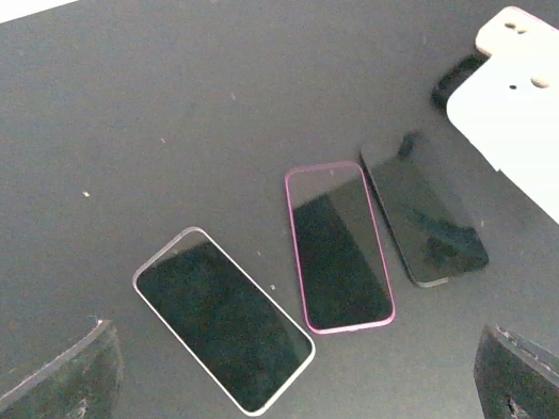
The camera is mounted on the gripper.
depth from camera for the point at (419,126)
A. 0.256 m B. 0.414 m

B

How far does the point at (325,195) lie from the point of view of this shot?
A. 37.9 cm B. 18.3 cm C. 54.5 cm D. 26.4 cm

A

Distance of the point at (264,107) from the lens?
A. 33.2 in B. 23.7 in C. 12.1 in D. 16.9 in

D

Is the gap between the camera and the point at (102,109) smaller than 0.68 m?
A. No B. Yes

B

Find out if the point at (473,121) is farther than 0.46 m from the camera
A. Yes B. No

B

